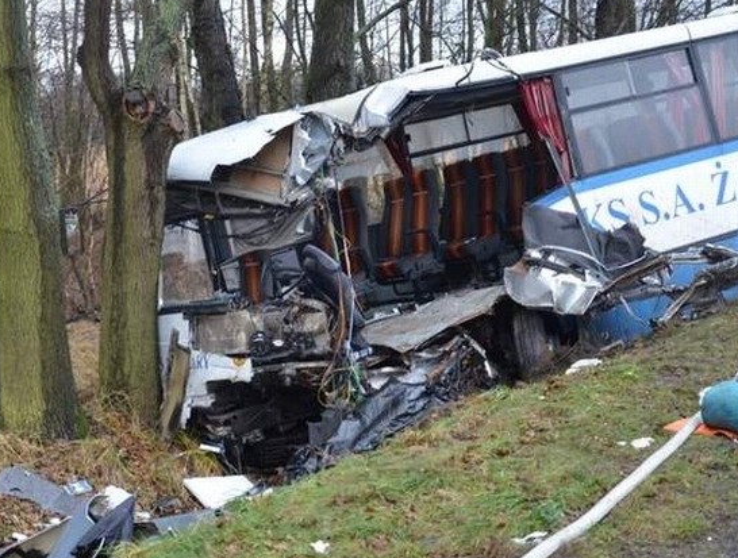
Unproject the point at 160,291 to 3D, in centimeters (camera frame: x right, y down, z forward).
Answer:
(-182, 11, 892)

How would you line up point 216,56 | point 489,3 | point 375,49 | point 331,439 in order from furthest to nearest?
1. point 375,49
2. point 489,3
3. point 216,56
4. point 331,439

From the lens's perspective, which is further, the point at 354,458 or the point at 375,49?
the point at 375,49

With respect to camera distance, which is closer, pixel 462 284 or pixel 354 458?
pixel 354 458

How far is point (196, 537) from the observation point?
14.8 feet

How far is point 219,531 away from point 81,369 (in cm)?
573

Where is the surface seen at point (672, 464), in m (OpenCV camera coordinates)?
(1.36, 0.83, 4.64)

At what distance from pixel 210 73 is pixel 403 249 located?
5544mm

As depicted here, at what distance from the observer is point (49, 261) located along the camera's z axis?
7.78 metres

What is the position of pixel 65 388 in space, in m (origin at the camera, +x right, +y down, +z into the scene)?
(-2.36, 0.85, 7.94)

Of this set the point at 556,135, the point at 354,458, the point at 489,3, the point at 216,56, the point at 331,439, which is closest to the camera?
the point at 354,458

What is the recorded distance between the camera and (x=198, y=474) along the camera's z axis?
26.1ft

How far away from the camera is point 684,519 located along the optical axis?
3.99 metres

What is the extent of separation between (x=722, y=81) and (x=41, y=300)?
654 cm

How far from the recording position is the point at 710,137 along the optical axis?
9.64 m

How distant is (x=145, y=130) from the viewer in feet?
27.6

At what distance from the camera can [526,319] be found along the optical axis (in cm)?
835

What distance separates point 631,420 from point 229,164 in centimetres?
408

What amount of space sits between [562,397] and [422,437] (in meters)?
0.93

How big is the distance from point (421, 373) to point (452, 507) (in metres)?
3.47

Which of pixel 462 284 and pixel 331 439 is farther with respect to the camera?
pixel 462 284

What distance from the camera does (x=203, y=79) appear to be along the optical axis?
14681 millimetres

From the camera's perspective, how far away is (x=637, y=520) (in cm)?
403
